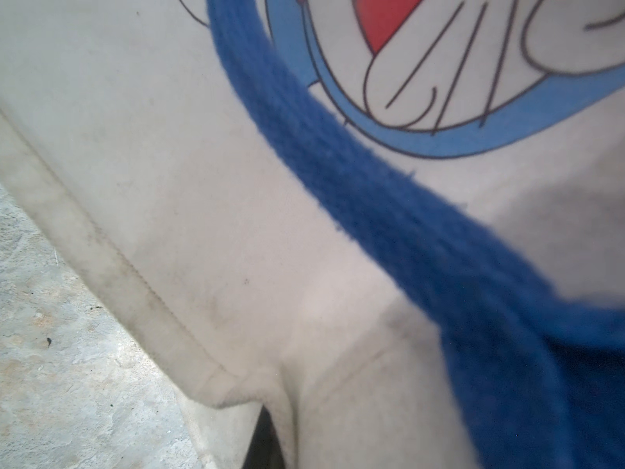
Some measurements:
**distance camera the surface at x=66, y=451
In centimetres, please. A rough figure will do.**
Its depth is about 20 centimetres.

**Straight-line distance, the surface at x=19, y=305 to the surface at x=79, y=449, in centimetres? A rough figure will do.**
About 13 centimetres apart.

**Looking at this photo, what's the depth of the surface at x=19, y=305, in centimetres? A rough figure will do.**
Approximately 18 centimetres.

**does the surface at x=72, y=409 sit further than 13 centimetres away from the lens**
yes

